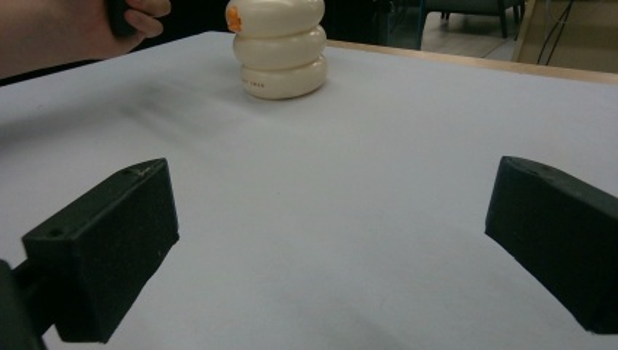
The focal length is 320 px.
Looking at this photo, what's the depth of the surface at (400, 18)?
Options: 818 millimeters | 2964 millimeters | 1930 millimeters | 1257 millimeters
1930 millimeters

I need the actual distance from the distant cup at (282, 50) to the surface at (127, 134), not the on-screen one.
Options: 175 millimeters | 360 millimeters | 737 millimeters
175 millimeters

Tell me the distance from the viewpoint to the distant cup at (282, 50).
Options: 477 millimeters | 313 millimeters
313 millimeters

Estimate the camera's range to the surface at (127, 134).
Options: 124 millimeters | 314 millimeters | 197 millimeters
314 millimeters

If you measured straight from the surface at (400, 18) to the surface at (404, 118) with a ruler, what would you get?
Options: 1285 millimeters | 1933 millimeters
1933 millimeters

